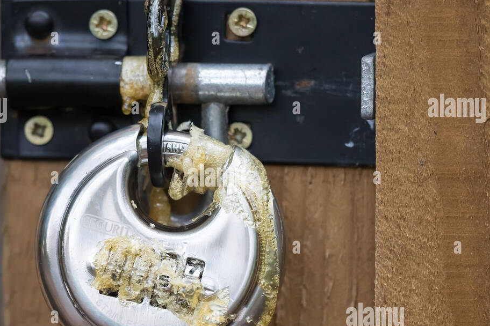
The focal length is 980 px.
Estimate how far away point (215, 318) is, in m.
0.271
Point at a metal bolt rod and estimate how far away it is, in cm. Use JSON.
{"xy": [181, 81], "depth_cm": 29.0}
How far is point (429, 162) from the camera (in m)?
0.242
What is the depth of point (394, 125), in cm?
24.4
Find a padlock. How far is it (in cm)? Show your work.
Location: (156, 260)
Opposite edges: (41, 221), (276, 296)
Span in pixels = sqrt((276 - 41)**2 + (296 - 221)**2) = 247 px
Real span ~ 6.9 cm
Depth = focal length * real span / span in pixels = 980 * 6.9 / 247 = 27.4 cm
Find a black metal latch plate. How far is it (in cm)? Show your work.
Location: (277, 41)
Opposite edges: (4, 55), (358, 83)
Span in pixels = sqrt((358 - 4)**2 + (83 - 55)**2) = 355 px
Real span ~ 10.9 cm
Depth = focal length * real span / span in pixels = 980 * 10.9 / 355 = 30.1 cm
